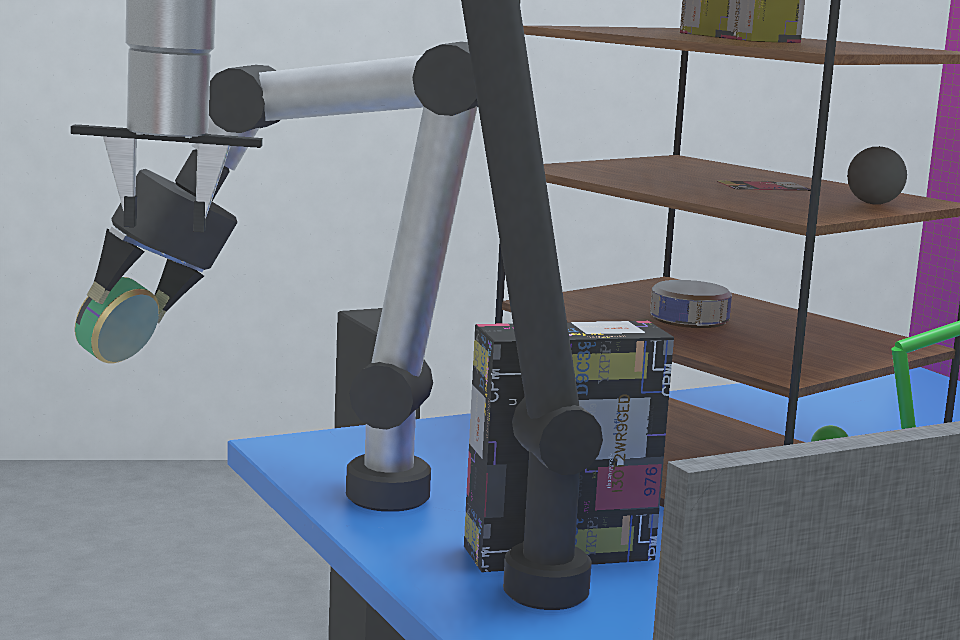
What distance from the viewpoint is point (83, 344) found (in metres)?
1.44

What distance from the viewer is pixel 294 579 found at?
11.278 feet

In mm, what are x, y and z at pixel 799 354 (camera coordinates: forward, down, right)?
(1294, 31, 286)

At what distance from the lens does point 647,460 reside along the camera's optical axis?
1.28m

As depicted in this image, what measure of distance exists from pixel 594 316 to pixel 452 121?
329 millimetres

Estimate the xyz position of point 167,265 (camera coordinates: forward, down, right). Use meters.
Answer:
(1.503, -0.057, -0.325)

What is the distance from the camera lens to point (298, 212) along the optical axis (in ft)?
13.39

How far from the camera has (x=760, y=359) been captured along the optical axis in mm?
1405

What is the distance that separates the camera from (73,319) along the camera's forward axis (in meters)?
4.06

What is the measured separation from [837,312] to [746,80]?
2.530ft

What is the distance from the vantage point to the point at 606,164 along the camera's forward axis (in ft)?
5.30

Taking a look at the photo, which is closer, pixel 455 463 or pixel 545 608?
pixel 545 608

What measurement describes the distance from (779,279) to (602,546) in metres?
3.16

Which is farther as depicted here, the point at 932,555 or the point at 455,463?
the point at 455,463

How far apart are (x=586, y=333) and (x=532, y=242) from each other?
0.16 meters

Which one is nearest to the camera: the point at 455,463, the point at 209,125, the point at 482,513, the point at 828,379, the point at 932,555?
the point at 932,555

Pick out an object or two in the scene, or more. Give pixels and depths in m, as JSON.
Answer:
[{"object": "box", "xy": [623, 466], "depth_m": 1.279}, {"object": "ball", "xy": [877, 175], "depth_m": 1.389}]

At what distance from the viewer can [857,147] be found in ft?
14.03
